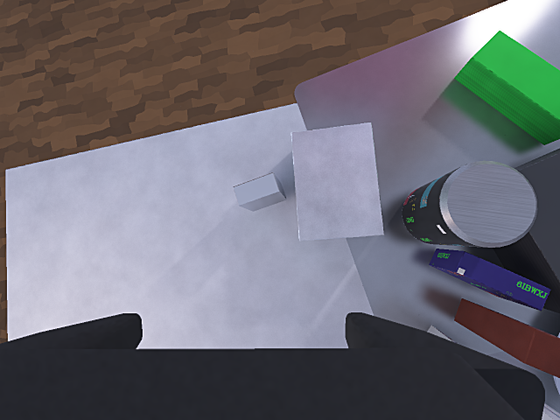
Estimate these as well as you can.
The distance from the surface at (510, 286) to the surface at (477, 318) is 2 inches.
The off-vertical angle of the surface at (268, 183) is 90 deg.
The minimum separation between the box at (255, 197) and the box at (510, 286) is 8 inches.
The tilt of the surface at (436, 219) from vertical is 0 deg.
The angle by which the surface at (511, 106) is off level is 90 deg.
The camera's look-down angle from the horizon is 79 deg.
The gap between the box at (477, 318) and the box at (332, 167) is 5 inches.
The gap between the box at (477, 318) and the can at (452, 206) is 3 inches.
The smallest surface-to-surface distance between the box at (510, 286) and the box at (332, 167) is 3 inches.
